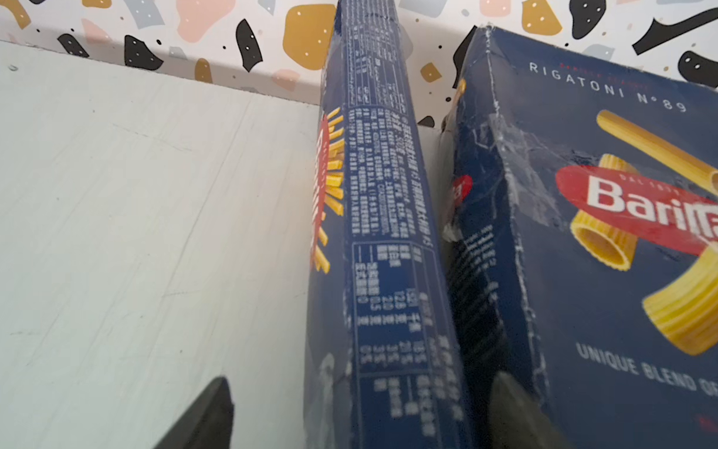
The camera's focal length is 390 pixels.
- Estimate the distance between the camera and the point at (487,285).
- 12.2 cm
- From the camera, how far is the point at (85,394)?
- 14.5 cm
- Relative to the point at (344,417), how far back does the point at (54,405) sit?
- 5.6 cm
